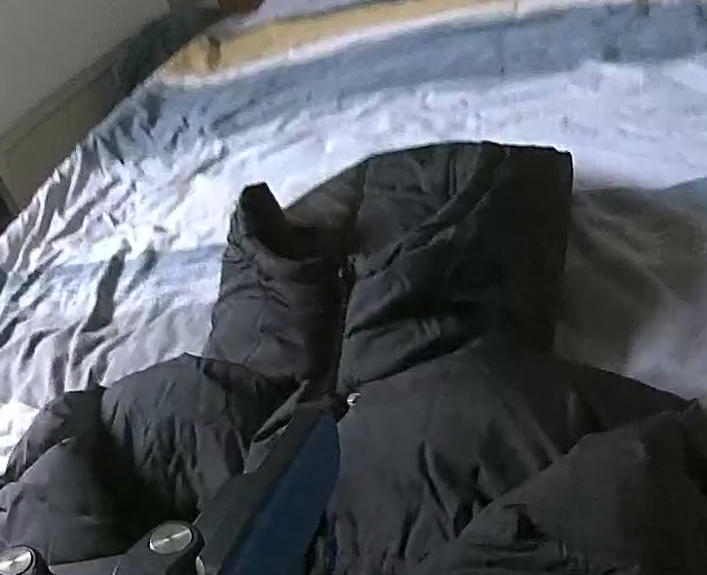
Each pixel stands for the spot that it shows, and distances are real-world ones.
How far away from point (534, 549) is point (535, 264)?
0.732 ft

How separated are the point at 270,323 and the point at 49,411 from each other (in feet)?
0.645

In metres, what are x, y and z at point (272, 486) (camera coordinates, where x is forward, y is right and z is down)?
(0.095, -0.015, 0.032)

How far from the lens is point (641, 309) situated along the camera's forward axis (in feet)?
1.284

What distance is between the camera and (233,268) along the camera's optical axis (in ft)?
1.767

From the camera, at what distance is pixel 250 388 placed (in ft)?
1.407

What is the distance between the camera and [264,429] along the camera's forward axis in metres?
0.388

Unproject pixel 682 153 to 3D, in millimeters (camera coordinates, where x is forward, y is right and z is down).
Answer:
(506, 312, -131)

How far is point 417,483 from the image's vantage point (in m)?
0.311

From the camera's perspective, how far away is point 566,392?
12.17 inches

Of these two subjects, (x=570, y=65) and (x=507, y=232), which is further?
(x=570, y=65)

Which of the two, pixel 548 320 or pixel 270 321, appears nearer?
pixel 548 320

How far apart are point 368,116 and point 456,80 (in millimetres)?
140

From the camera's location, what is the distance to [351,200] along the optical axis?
58.5 cm

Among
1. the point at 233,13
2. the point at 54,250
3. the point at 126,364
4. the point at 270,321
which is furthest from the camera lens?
the point at 233,13

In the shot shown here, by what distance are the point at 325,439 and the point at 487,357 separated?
25.4cm

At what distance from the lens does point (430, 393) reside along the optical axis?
34.4cm

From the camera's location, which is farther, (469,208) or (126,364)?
(126,364)

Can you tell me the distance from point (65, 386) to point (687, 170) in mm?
689

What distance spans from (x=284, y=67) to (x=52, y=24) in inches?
42.79

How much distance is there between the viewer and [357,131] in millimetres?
815

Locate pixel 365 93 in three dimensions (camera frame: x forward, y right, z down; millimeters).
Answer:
(916, 10, -302)

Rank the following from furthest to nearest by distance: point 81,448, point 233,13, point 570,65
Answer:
point 233,13
point 570,65
point 81,448
